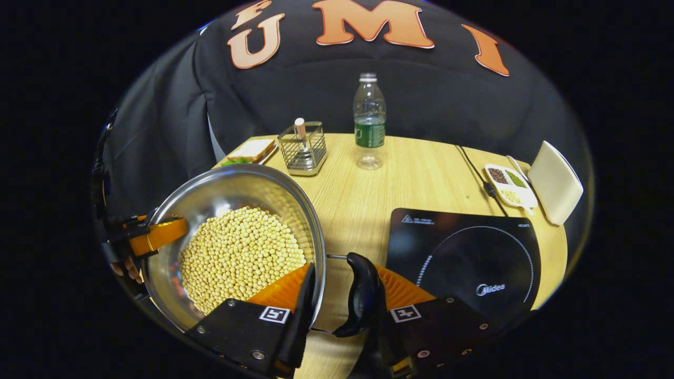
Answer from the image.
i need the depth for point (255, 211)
9 in.

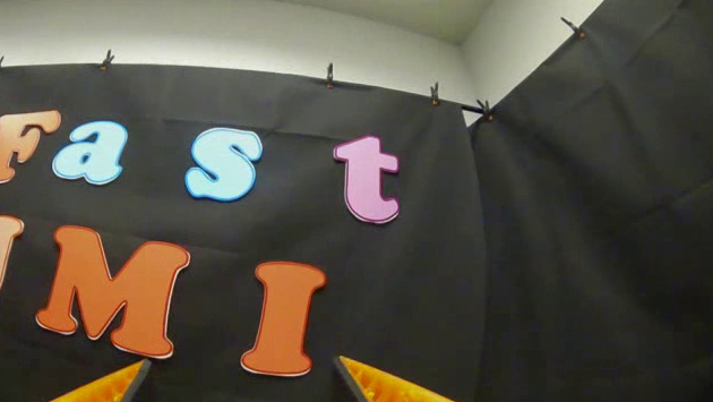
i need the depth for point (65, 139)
31 in.

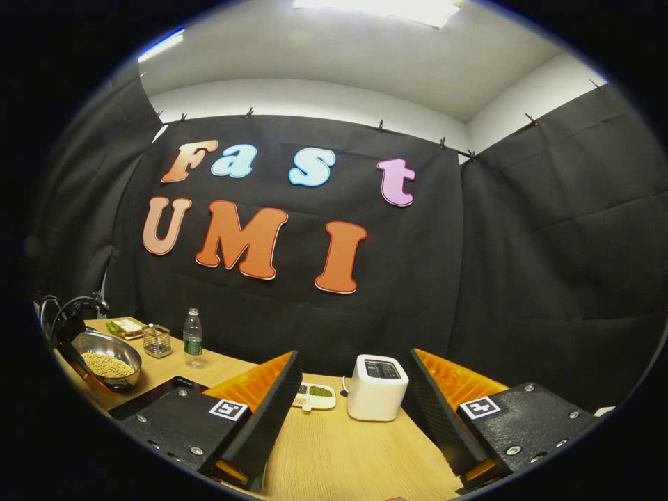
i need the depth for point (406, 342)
33 in.

